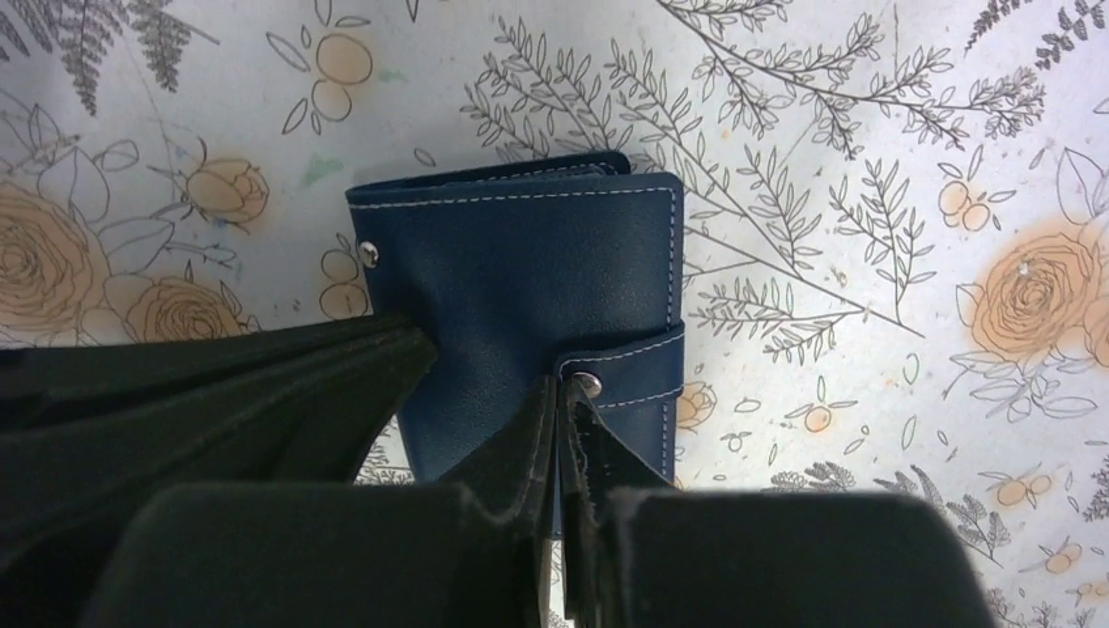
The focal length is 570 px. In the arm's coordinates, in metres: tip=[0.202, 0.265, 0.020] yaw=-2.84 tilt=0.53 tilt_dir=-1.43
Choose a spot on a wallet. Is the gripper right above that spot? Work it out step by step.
Wallet: at (521, 254)
Going straight down, the gripper lands at: (551, 360)
Gap right in the image ≈ -0.008 m
Gap up in the image ≈ 0.035 m
Image right, in the arm's axes = (cos(yaw), sin(yaw)) = (cos(-2.84), sin(-2.84)) = (-0.955, -0.297)
Image up, in the arm's axes = (-sin(yaw), cos(yaw)) = (0.297, -0.955)
Move = gap right × image right + gap up × image up = -0.008 × (-0.955, -0.297) + 0.035 × (0.297, -0.955) = (0.018, -0.031) m
Target = tip + move = (0.202, 0.265) + (0.018, -0.031) = (0.220, 0.234) m
Distance to move = √(0.018² + (-0.031)²) = 0.036 m
Lined up (within 0.02 m)? 0.036 ≥ 0.02, so no
